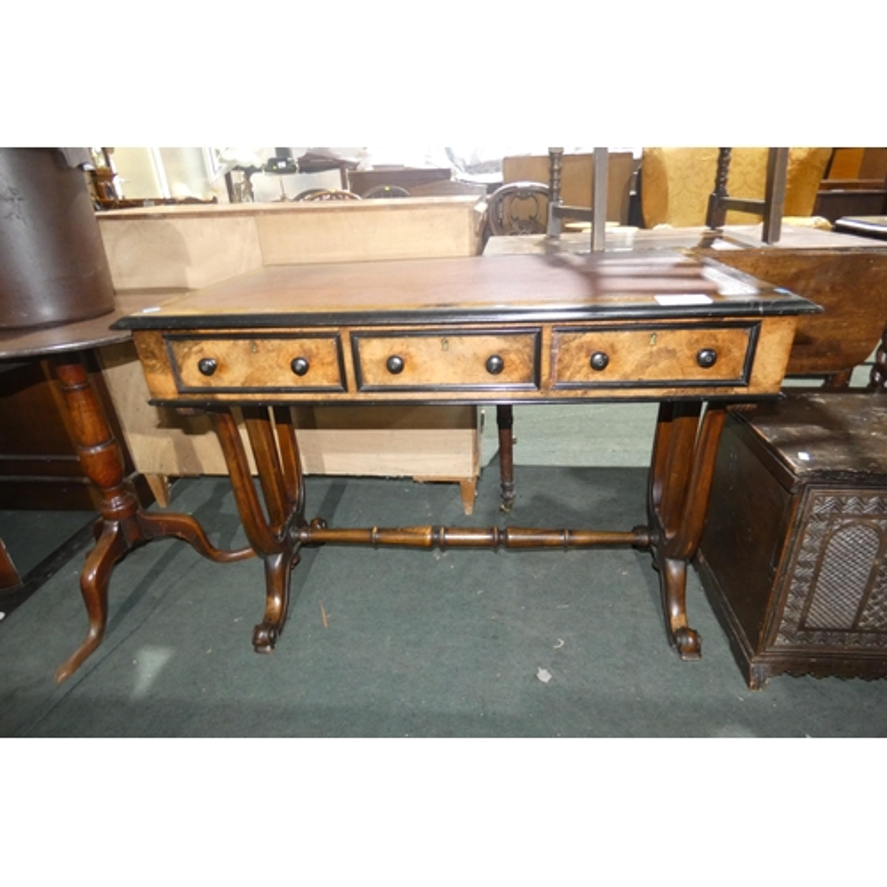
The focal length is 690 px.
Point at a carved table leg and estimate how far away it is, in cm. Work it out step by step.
Position in the image: (114, 506)
Endpoints: (78, 357), (93, 651)
Span in the image = sqrt((93 - 78)**2 + (651 - 357)**2) = 294 px
True span ~ 60.9 cm
Depth = focal length * true span / span in the image = 690 * 60.9 / 294 = 142.9 cm
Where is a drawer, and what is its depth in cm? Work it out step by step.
Position in the image: (653, 355)
Endpoints: (552, 359), (753, 352)
Span in the image = sqrt((753 - 552)**2 + (359 - 352)**2) = 201 px
True span ~ 30.0 cm
Depth = focal length * true span / span in the image = 690 * 30.0 / 201 = 103.0 cm
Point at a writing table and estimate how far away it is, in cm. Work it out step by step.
Position in the image: (472, 362)
Endpoints: (148, 384), (781, 368)
Span in the image = sqrt((781 - 148)**2 + (384 - 368)**2) = 633 px
True span ~ 98.4 cm
Depth = focal length * true span / span in the image = 690 * 98.4 / 633 = 107.3 cm
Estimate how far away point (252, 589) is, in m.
1.555
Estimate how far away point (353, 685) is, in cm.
130.1
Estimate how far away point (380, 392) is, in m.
1.097
